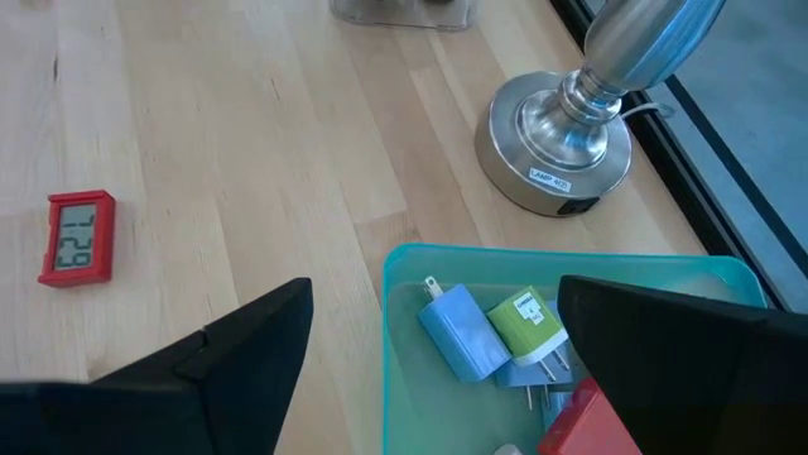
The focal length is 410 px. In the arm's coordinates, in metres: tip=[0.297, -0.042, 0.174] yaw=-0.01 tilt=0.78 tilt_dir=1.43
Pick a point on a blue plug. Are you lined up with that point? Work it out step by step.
Blue plug: at (457, 331)
Spot straight below the gripper: (383, 364)
Offset right in the image ≈ 0.042 m
Offset up in the image ≈ 0.015 m
Image right, in the arm's axes = (cos(yaw), sin(yaw)) = (cos(-0.01), sin(-0.01)) = (1.000, -0.010)
Image up, in the arm's axes = (-sin(yaw), cos(yaw)) = (0.010, 1.000)
Move = offset right × image right + offset up × image up = 0.042 × (1.000, -0.010) + 0.015 × (0.010, 1.000) = (0.042, 0.015) m
New position = tip + move = (0.297, -0.042) + (0.042, 0.015) = (0.339, -0.027) m
Length of the move = √(0.042² + 0.015²) = 0.045 m
Lined up (within 0.02 m)? 0.045 ≥ 0.02, so no
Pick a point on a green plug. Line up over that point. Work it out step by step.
Green plug: at (530, 322)
Spot straight below the gripper: (383, 364)
Offset right in the image ≈ 0.083 m
Offset up in the image ≈ 0.019 m
Image right, in the arm's axes = (cos(yaw), sin(yaw)) = (cos(-0.01), sin(-0.01)) = (1.000, -0.010)
Image up, in the arm's axes = (-sin(yaw), cos(yaw)) = (0.010, 1.000)
Move = offset right × image right + offset up × image up = 0.083 × (1.000, -0.010) + 0.019 × (0.010, 1.000) = (0.083, 0.018) m
New position = tip + move = (0.297, -0.042) + (0.083, 0.018) = (0.380, -0.024) m
Length of the move = √(0.083² + 0.018²) = 0.085 m
Lined up already (within 0.02 m)? 0.085 ≥ 0.02, so no
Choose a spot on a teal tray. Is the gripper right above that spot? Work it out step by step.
Teal tray: at (418, 272)
Spot straight below the gripper: (383, 364)
Offset right in the image ≈ 0.021 m
Offset up in the image ≈ 0.060 m
Image right, in the arm's axes = (cos(yaw), sin(yaw)) = (cos(-0.01), sin(-0.01)) = (1.000, -0.010)
Image up, in the arm's axes = (-sin(yaw), cos(yaw)) = (0.010, 1.000)
Move = offset right × image right + offset up × image up = 0.021 × (1.000, -0.010) + 0.060 × (0.010, 1.000) = (0.022, 0.060) m
New position = tip + move = (0.297, -0.042) + (0.022, 0.060) = (0.319, 0.018) m
Length of the move = √(0.022² + 0.060²) = 0.064 m
Lined up (within 0.02 m)? 0.064 ≥ 0.02, so no
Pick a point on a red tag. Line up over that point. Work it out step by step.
Red tag: at (78, 236)
Spot straight below the gripper: (383, 364)
Offset right in the image ≈ -0.209 m
Offset up in the image ≈ 0.077 m
Image right, in the arm's axes = (cos(yaw), sin(yaw)) = (cos(-0.01), sin(-0.01)) = (1.000, -0.010)
Image up, in the arm's axes = (-sin(yaw), cos(yaw)) = (0.010, 1.000)
Move = offset right × image right + offset up × image up = -0.209 × (1.000, -0.010) + 0.077 × (0.010, 1.000) = (-0.208, 0.079) m
New position = tip + move = (0.297, -0.042) + (-0.208, 0.079) = (0.089, 0.037) m
Length of the move = √((-0.208)² + 0.079²) = 0.222 m
Lined up already (within 0.02 m)? 0.222 ≥ 0.02, so no
